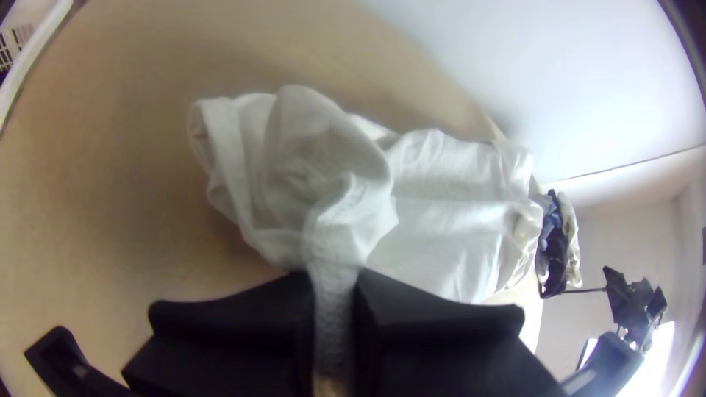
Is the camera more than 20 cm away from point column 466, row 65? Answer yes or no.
yes
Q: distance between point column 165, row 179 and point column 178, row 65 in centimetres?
It's about 9.0 cm.
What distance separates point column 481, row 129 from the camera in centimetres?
It's about 41.3 cm away.
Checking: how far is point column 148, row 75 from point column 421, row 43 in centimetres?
About 49.4 cm, straight-line.
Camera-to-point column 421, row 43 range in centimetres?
42.8 cm from the camera.
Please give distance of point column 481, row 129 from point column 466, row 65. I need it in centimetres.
Looks like 17.9 cm.
